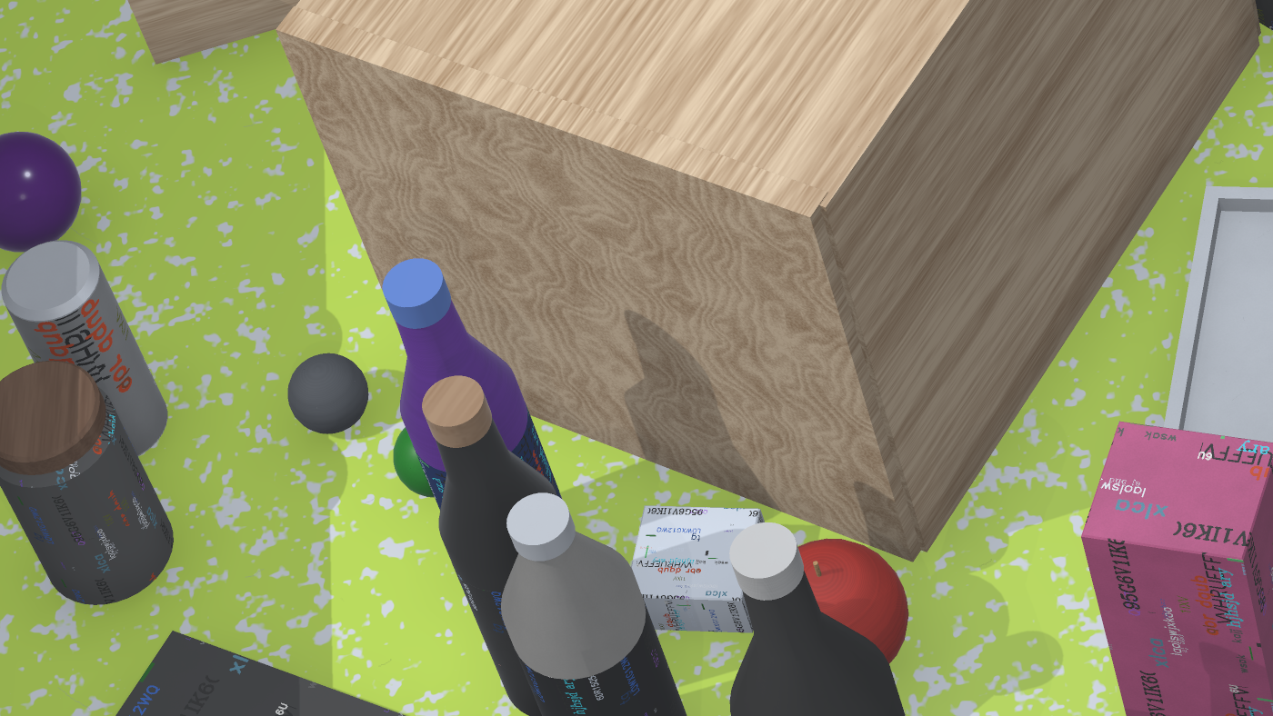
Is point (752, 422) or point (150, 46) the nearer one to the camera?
point (752, 422)

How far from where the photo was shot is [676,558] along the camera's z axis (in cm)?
260.2

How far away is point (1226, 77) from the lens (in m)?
2.740

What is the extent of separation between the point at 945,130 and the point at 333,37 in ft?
1.000

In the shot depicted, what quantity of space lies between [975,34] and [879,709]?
349mm

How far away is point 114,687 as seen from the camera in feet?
8.749

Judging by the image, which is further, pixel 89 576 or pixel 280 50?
pixel 280 50

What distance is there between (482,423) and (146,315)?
1.421 ft

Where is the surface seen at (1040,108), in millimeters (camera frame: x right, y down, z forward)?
(201, -124, 2556)

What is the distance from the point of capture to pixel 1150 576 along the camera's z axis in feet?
7.662

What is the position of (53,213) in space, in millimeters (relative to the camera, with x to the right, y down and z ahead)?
(-320, -80, 2824)

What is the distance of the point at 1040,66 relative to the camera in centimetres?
254.1

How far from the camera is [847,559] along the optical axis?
8.310ft

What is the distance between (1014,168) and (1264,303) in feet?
0.600

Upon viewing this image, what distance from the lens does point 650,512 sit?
8.605ft

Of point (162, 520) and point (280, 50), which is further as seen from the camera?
point (280, 50)

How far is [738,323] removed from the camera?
8.231 ft

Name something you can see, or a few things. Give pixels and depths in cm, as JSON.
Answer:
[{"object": "ball", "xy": [35, 191], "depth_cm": 281.6}, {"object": "can", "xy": [84, 331], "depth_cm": 266.9}]
